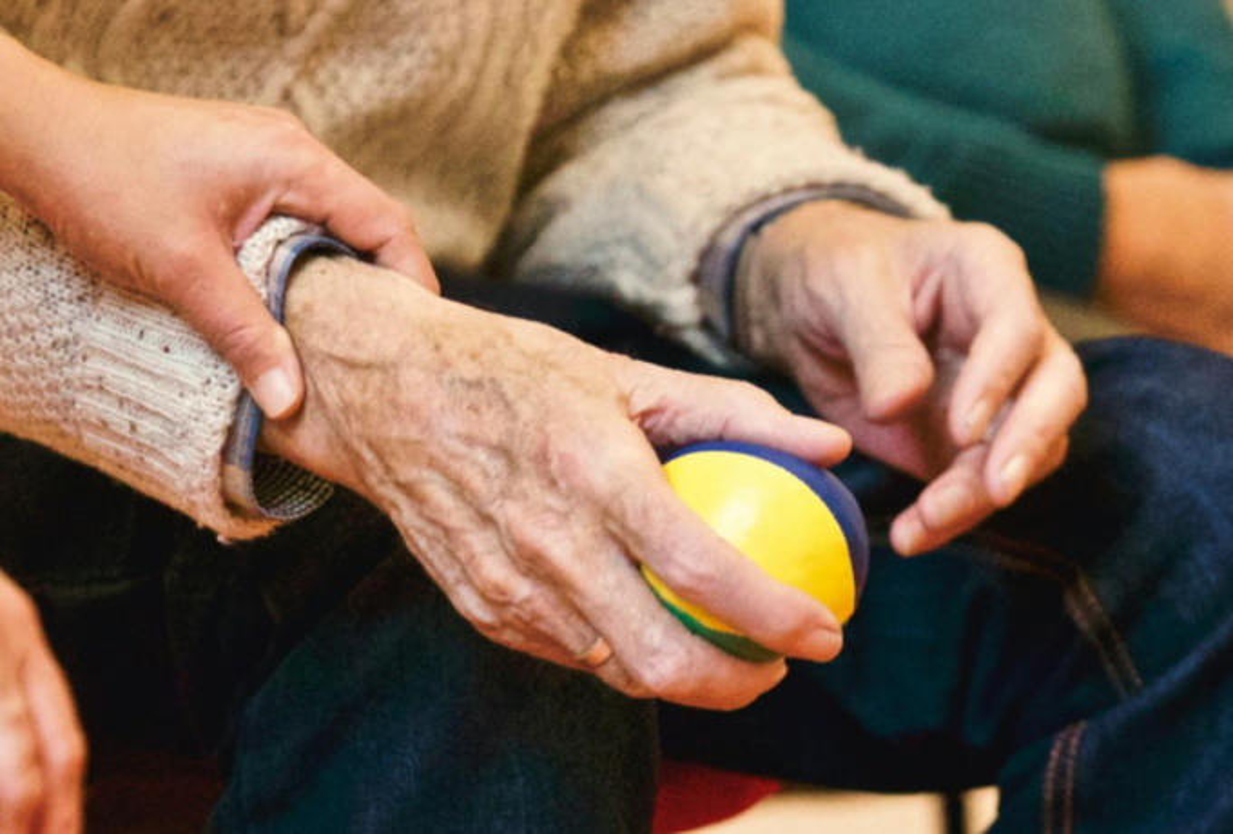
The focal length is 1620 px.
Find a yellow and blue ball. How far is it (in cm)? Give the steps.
Location: (769, 530)
Edges: (673, 454), (858, 599)
Apparent size = √((858 − 673)² + (599 − 454)²) = 235 px
True size ≈ 6.3 cm
Depth = focal length × true size ÷ apparent size = 1620 × 6.3 ÷ 235 = 43.4 cm
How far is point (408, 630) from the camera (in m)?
0.490
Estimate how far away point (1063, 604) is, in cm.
52.8
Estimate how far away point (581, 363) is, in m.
0.441
